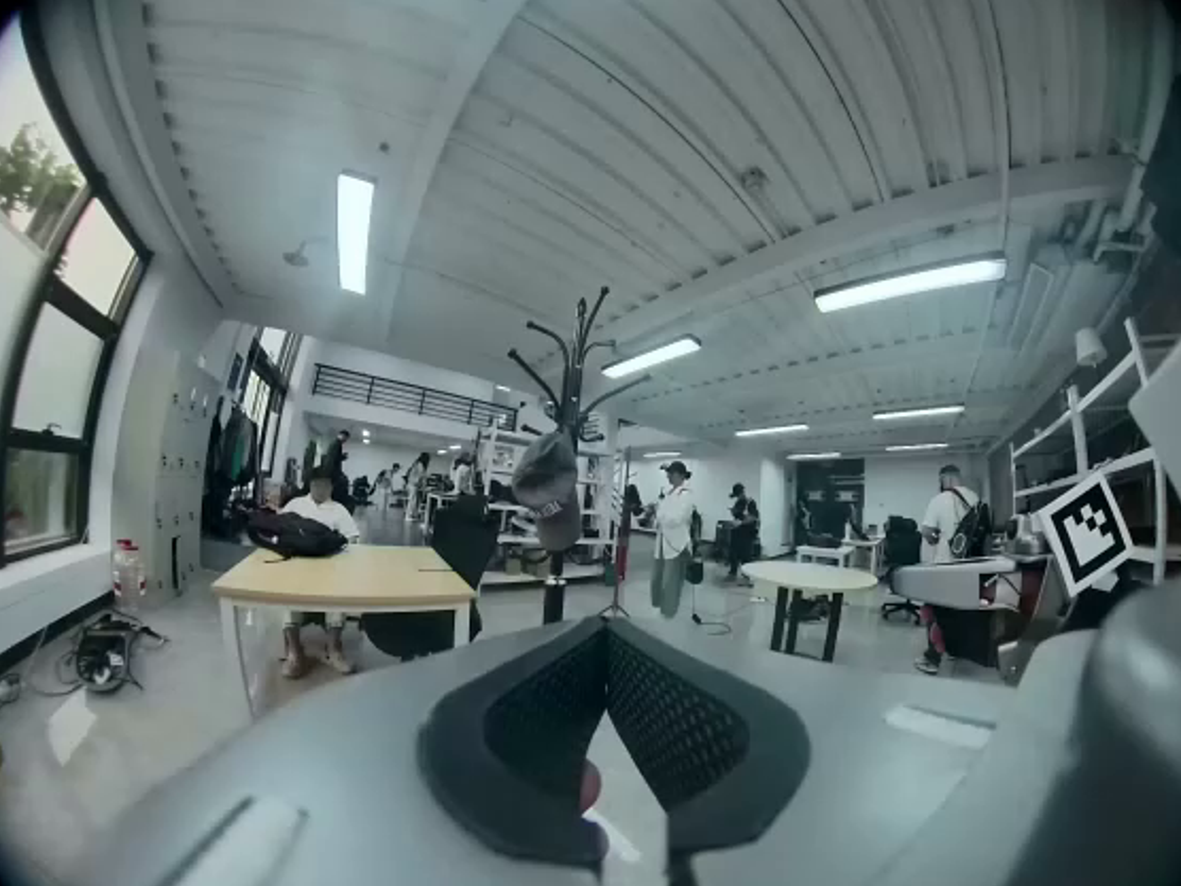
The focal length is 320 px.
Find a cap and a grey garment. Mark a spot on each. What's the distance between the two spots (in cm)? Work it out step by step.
Cap: pixel (546, 474), depth ≈ 72.0 cm
Grey garment: pixel (670, 572), depth ≈ 284.3 cm
Gap across the image ≈ 123.4 cm
Depth gap = 284.3 - 72.0 = 212.3 cm
Straight-line distance = √(gap across the image² + depth gap²) = √(123.4² + 212.3²) = 245.6 cm
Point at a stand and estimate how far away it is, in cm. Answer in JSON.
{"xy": [570, 415], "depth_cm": 80.1}
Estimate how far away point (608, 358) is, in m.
3.526
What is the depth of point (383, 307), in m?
2.444
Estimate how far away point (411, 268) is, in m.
2.106
